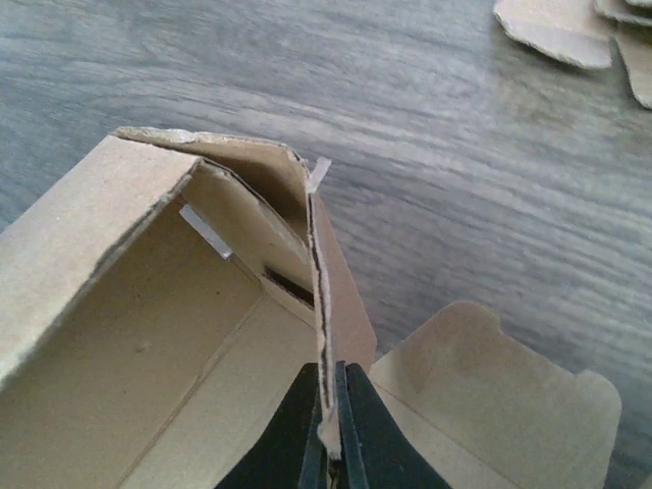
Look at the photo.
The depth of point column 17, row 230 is 8.5 cm.
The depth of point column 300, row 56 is 22.9 cm.
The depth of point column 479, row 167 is 18.4 cm.
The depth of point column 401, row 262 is 17.2 cm.
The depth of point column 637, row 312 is 15.0 cm.
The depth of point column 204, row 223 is 12.4 cm.
